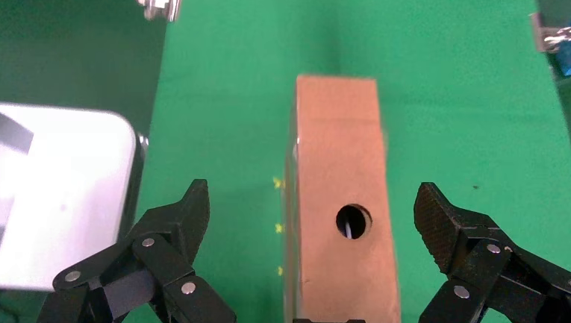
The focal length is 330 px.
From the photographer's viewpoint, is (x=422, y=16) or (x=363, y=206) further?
(x=422, y=16)

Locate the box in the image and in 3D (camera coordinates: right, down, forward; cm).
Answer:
(341,177), at (3.1, 0.9, 17.9)

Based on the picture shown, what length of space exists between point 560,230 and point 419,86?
0.254 meters

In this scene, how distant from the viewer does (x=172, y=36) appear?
0.491 m

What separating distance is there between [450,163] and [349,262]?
1.047ft

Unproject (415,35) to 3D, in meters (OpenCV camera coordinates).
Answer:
(0.194, -0.188, 0.484)

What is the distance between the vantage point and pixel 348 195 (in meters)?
0.176

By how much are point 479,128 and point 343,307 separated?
15.03 inches

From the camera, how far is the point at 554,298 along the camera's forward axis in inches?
3.39

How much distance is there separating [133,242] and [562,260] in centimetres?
48.1

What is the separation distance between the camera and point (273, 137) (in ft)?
1.412

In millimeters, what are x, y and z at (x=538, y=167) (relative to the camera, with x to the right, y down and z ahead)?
(332, 8, 414)

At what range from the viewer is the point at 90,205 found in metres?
0.790

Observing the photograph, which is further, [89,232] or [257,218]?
[89,232]

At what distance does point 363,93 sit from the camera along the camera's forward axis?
0.197 metres

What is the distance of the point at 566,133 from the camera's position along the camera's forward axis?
42.6 centimetres

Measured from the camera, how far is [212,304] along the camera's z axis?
78 mm

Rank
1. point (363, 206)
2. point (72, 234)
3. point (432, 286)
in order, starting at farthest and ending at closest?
point (72, 234) > point (432, 286) > point (363, 206)
